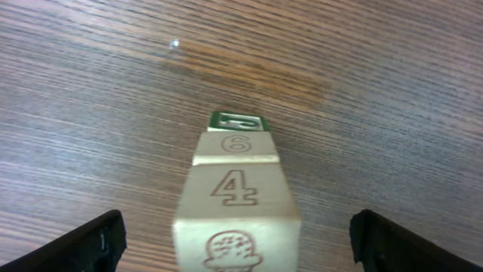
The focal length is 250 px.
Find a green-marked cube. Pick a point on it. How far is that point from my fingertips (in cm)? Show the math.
Where the fingertips would meet: at (240, 223), depth ~ 9.5 cm
Green-marked cube: at (227, 121), depth ~ 12.5 cm
Forward = object depth - fingertip depth = 12.5 - 9.5 = 3.0 cm
Right of the fingertips ~ -0.7 cm
Down from the fingertips ~ -4.2 cm
Distance = sqrt(forward**2 + right**2 + down**2) = sqrt(3.0**2 + (-0.7)**2 + (-4.2)**2) = 5.2 cm
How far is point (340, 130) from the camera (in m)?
0.145
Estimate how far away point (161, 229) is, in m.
0.169
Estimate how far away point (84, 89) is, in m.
0.134
